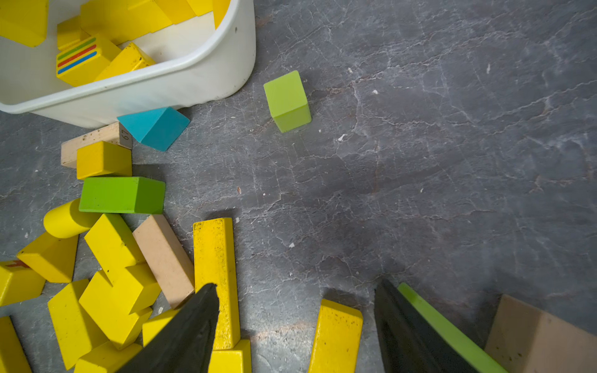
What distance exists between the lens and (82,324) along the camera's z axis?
0.596 feet

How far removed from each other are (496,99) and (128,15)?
356 mm

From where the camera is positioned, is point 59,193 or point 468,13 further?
point 59,193

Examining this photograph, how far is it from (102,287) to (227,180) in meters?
0.139

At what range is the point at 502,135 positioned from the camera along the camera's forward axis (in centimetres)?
15.9

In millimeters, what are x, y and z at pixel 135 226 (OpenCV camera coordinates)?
(-155, 42, 206)

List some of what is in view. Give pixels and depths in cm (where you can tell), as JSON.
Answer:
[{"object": "yellow blocks", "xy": [213, 277]}, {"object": "grey mat", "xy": [420, 161], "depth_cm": 16.7}]

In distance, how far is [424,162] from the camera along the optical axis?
0.166 meters

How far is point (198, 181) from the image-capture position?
0.661ft

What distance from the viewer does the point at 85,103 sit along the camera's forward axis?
0.576 ft

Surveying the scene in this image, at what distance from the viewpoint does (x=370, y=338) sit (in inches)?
5.99

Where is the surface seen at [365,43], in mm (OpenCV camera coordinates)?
(67, -118, 193)

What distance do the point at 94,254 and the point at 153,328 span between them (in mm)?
118

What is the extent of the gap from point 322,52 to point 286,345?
23.8 centimetres

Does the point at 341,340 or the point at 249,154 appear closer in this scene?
the point at 341,340

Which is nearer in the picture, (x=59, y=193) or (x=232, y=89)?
(x=232, y=89)

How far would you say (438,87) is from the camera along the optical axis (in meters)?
0.174

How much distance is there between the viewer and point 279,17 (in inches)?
8.48
